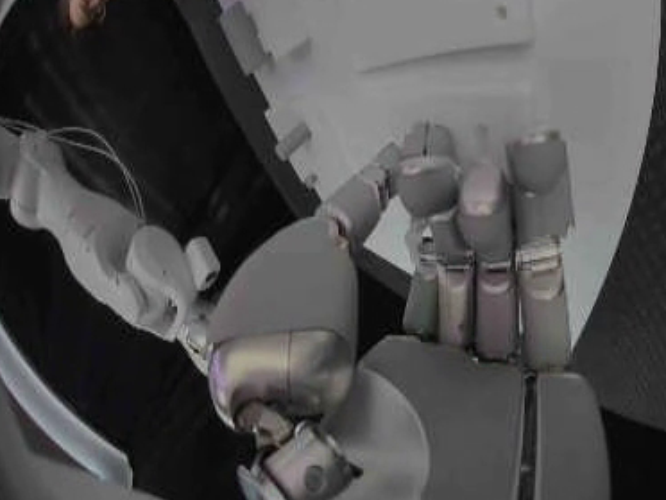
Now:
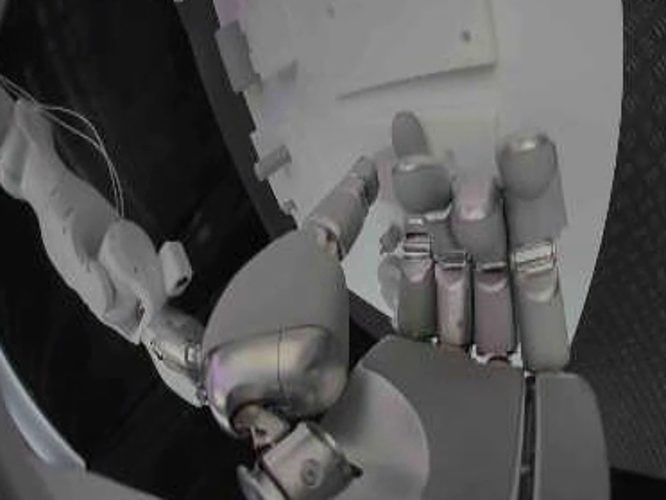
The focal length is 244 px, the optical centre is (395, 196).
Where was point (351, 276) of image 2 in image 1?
[378, 246]
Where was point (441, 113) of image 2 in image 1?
[473, 88]
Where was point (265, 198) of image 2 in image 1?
[286, 176]
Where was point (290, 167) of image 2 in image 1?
[311, 143]
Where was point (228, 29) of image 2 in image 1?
[231, 12]
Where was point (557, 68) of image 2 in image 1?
[594, 48]
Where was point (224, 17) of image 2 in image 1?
[226, 0]
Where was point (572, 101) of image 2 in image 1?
[607, 80]
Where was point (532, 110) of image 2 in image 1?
[567, 87]
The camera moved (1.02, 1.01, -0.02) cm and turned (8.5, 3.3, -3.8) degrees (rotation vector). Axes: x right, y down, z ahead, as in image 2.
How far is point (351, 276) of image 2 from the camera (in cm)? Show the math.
In image 1: (378, 246)
Lens distortion: too large to triangulate
Depth ≈ 32.9 cm
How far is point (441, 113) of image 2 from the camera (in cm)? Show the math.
In image 1: (473, 88)
Lens distortion: too large to triangulate
Depth ≈ 11.4 cm
